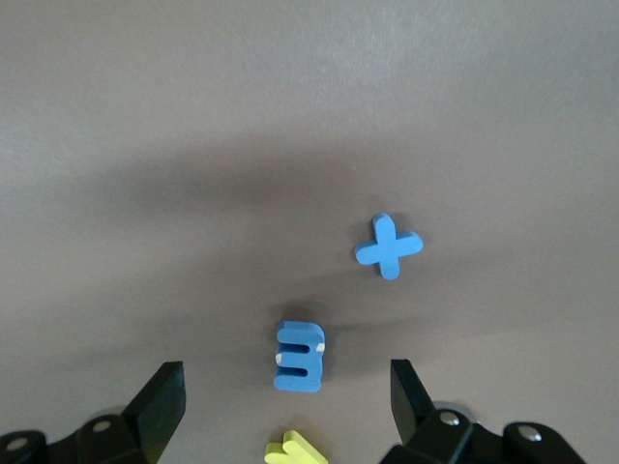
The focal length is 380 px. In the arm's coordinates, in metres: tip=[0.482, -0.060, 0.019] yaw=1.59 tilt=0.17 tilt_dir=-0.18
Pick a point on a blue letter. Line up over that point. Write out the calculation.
Blue letter: pixel (301, 358)
Spot straight below the gripper: (290, 345)
Gap right in the picture ≈ 0.005 m
Gap up in the picture ≈ -0.008 m
Picture right, in the arm's axes = (cos(yaw), sin(yaw)) = (cos(1.59), sin(1.59)) = (-0.019, 1.000)
Picture up, in the arm's axes = (-sin(yaw), cos(yaw)) = (-1.000, -0.019)
Move = gap right × picture right + gap up × picture up = 0.005 × (-0.019, 1.000) + (-0.008) × (-1.000, -0.019) = (0.008, 0.005) m
Target = tip + move = (0.482, -0.060) + (0.008, 0.005) = (0.490, -0.055) m
Distance to move = √(0.008² + 0.005²) = 0.009 m
Lined up already (within 0.02 m)? 0.009 < 0.02, so yes
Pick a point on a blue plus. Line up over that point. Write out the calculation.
Blue plus: pixel (387, 246)
Spot straight below the gripper: (290, 345)
Gap right in the picture ≈ 0.044 m
Gap up in the picture ≈ 0.050 m
Picture right, in the arm's axes = (cos(yaw), sin(yaw)) = (cos(1.59), sin(1.59)) = (-0.019, 1.000)
Picture up, in the arm's axes = (-sin(yaw), cos(yaw)) = (-1.000, -0.019)
Move = gap right × picture right + gap up × picture up = 0.044 × (-0.019, 1.000) + 0.050 × (-1.000, -0.019) = (-0.051, 0.043) m
Target = tip + move = (0.482, -0.060) + (-0.051, 0.043) = (0.431, -0.017) m
Distance to move = √((-0.051)² + 0.043²) = 0.067 m
Lined up already (within 0.02 m)? 0.067 ≥ 0.02, so no
